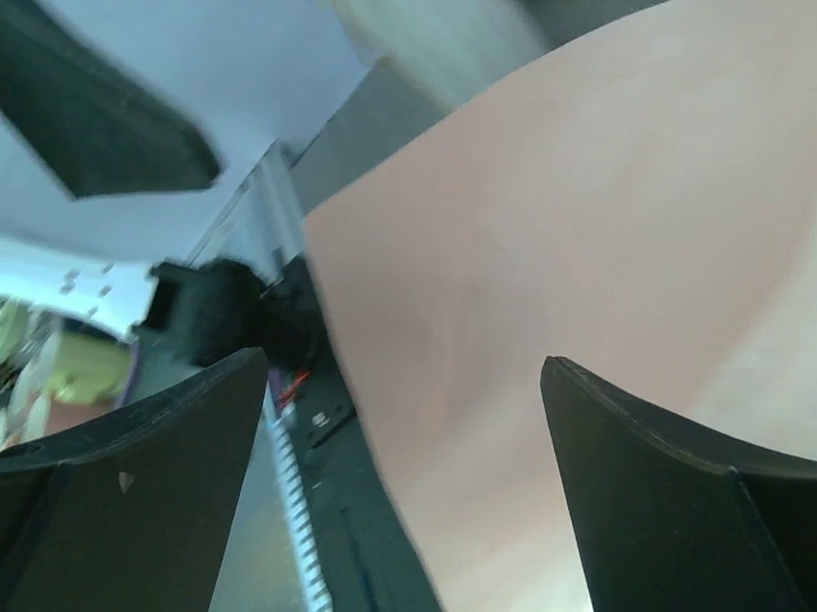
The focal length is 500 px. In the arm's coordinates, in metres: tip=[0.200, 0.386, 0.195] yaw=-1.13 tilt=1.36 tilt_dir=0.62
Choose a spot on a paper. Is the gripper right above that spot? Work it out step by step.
Paper: pixel (608, 213)
Spot straight below the gripper: (615, 439)
Gap right in the picture ~ 0.020 m
Gap up in the picture ~ 0.136 m
Picture right, in the arm's axes = (cos(yaw), sin(yaw)) = (cos(-1.13), sin(-1.13)) = (0.427, -0.904)
Picture up, in the arm's axes = (-sin(yaw), cos(yaw)) = (0.904, 0.427)
Move = gap right * picture right + gap up * picture up = 0.020 * (0.427, -0.904) + 0.136 * (0.904, 0.427) = (0.131, 0.040) m
Target = tip + move = (0.200, 0.386) + (0.131, 0.040) = (0.331, 0.426) m
Length of the move = sqrt(0.131**2 + 0.040**2) = 0.137 m
Lined up (within 0.02 m)? 0.137 >= 0.02, so no
